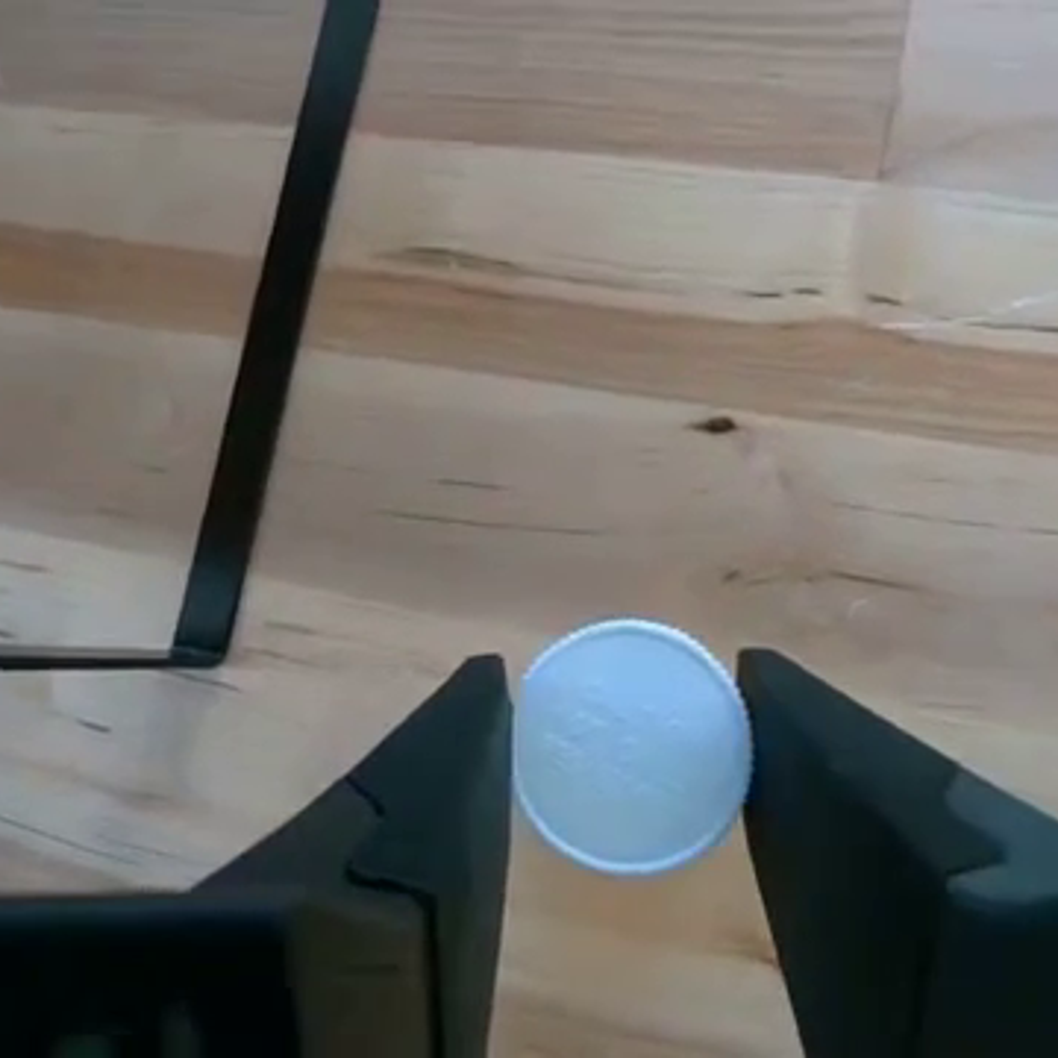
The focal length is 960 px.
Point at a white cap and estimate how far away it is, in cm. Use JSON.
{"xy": [627, 715], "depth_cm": 9.6}
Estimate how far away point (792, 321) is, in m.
0.166
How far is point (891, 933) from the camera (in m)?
0.067
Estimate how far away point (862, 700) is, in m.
0.155
